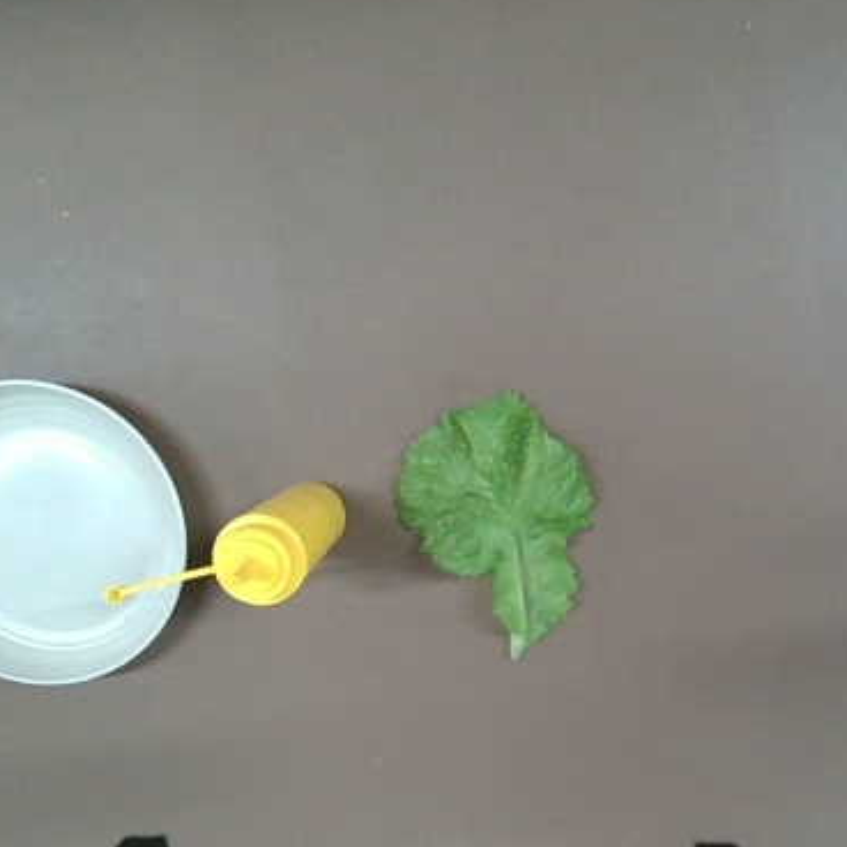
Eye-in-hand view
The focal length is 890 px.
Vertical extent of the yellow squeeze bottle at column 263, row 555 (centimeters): 15.1
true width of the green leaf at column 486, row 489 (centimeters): 14.0
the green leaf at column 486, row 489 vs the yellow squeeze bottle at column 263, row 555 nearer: yellow squeeze bottle
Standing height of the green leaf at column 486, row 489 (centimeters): 2.5
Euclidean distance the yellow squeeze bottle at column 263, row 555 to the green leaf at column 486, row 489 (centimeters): 17.3
